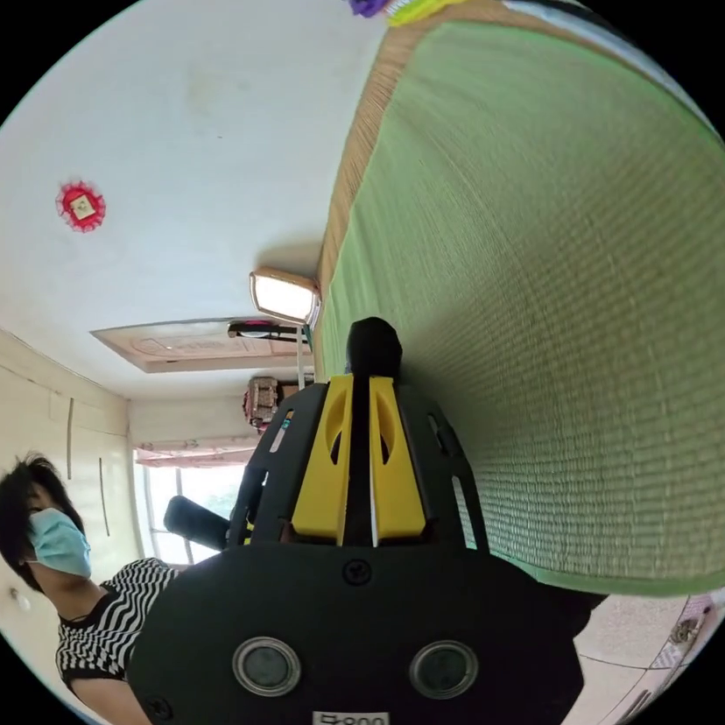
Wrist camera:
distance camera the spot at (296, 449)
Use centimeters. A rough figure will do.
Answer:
8 centimeters
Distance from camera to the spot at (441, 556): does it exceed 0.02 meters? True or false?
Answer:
true
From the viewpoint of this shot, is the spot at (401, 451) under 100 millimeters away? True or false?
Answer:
true
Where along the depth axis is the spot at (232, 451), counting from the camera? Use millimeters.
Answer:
2837 millimeters
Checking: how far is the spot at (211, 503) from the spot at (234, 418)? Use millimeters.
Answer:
1368 millimeters
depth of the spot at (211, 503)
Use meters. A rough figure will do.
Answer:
2.75 meters
